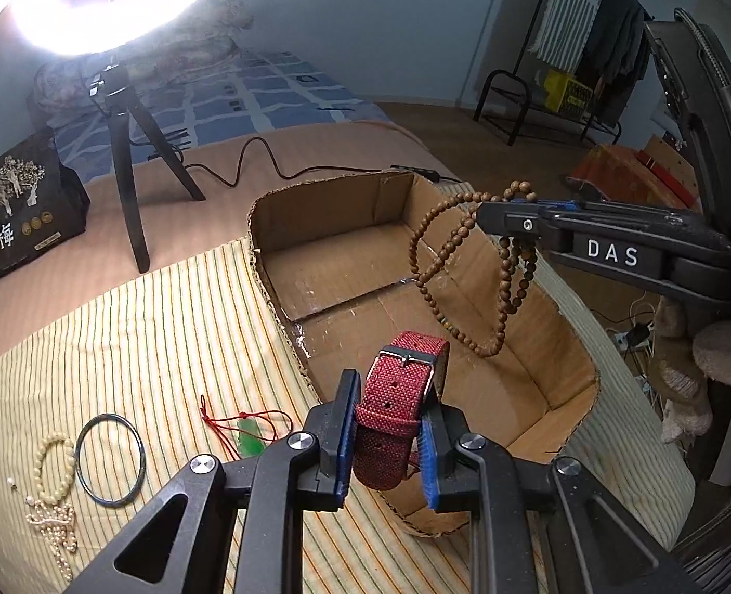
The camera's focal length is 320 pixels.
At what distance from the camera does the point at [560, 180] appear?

1.337 metres.

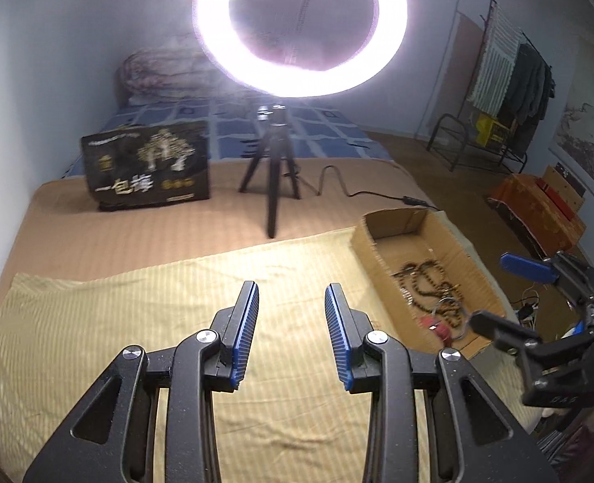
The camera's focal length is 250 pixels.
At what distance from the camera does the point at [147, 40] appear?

0.622 metres.

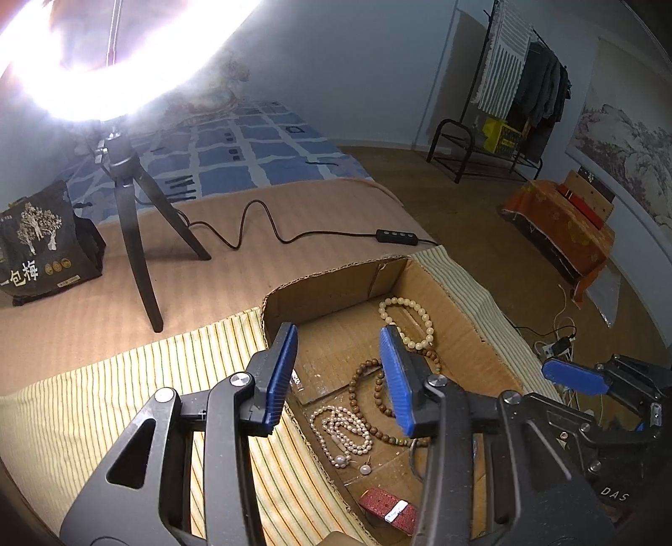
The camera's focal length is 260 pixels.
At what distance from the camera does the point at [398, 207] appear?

0.491 metres.

